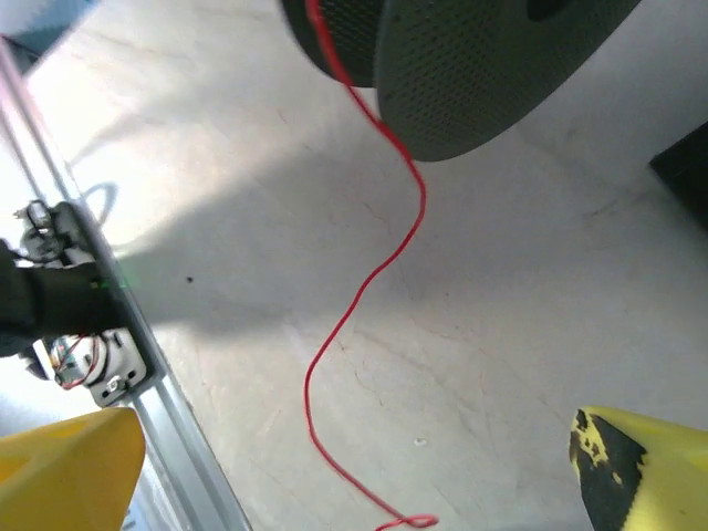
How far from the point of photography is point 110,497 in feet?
0.273

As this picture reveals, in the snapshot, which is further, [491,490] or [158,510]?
[158,510]

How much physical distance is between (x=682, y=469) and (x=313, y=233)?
30.4 centimetres

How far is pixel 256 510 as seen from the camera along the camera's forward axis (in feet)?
1.173

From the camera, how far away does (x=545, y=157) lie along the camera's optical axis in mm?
303

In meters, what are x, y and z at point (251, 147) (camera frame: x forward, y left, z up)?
(0.375, 0.084, 0.103)

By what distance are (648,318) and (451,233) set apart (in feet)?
0.454

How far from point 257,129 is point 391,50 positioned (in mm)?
255

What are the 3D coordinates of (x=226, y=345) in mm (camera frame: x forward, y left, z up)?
(373, 105, -68)

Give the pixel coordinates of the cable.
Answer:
[386, 263]

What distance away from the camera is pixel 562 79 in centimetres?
22.0

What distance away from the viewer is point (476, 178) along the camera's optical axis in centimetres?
31.7

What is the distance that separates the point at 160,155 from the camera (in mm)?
403

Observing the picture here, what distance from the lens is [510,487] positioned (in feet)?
0.986

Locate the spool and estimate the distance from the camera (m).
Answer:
(476, 55), 0.165 m

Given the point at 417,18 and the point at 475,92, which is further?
the point at 475,92

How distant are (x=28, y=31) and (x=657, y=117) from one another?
62.3 centimetres

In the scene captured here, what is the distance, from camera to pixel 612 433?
0.080 metres

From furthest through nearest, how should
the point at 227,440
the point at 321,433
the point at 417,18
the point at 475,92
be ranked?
the point at 227,440
the point at 321,433
the point at 475,92
the point at 417,18
